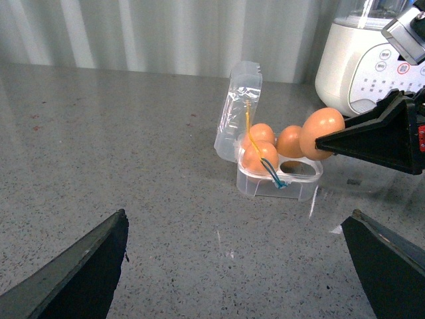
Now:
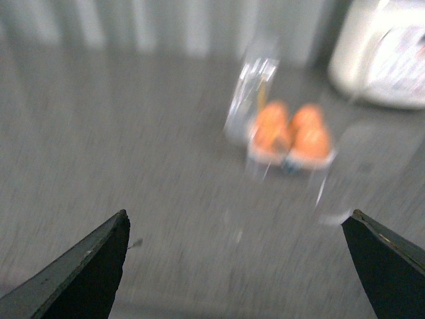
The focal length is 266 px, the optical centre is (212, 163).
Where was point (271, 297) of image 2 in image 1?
out of view
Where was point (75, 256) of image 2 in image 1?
on the gripper
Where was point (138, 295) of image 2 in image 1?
out of view
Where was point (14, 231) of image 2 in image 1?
out of view
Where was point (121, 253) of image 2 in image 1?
on the gripper
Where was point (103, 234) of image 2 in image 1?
on the gripper
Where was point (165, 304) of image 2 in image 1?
out of view
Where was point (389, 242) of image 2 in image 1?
on the gripper
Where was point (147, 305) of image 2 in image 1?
out of view
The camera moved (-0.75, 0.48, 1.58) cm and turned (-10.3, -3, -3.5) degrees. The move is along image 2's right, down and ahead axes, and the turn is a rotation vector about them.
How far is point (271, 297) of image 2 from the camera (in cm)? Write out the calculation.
Match in image 1: out of view, so can't triangulate
Estimated depth ≈ 18.4 cm
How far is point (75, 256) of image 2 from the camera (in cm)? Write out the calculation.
Match in image 1: it moves with the camera, so can't triangulate
Estimated depth ≈ 7.3 cm
